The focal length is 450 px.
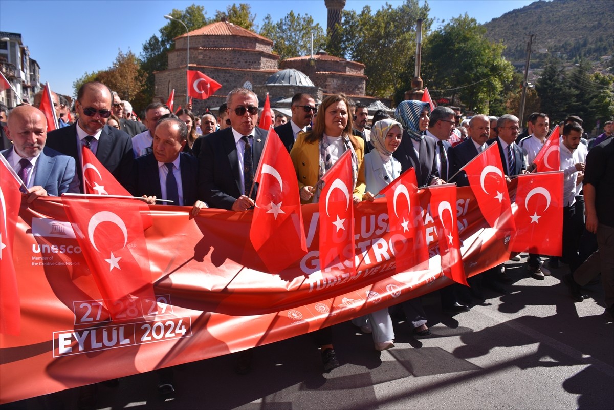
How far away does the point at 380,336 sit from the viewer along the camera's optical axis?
395 cm

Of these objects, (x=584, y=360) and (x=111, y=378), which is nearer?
(x=111, y=378)

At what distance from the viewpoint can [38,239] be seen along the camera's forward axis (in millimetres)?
2855

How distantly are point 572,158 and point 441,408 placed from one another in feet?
15.0

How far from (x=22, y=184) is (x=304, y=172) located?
7.20 feet

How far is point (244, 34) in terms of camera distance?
4853 centimetres

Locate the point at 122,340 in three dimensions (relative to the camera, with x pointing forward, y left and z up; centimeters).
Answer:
(301, 123, -90)

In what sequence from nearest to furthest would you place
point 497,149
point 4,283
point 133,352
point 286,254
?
1. point 4,283
2. point 133,352
3. point 286,254
4. point 497,149

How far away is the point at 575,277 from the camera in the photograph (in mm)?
5383

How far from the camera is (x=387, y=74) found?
6378 cm

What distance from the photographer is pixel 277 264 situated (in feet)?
11.7

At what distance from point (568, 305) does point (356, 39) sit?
210 feet

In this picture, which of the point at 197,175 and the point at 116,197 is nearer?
the point at 116,197

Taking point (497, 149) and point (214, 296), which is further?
point (497, 149)

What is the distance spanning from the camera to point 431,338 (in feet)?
14.5

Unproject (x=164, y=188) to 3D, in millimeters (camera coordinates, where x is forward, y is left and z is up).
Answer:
(3717, 1174, 137)

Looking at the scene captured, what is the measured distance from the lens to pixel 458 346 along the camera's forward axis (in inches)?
167

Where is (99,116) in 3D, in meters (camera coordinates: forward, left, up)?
(3.73, 1.72, 0.73)

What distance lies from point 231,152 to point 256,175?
0.73m

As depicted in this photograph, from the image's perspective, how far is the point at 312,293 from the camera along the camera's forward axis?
12.2 feet

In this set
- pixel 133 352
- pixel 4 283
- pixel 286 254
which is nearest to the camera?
pixel 4 283

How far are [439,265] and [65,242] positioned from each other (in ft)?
10.8

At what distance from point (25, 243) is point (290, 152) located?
7.43 feet
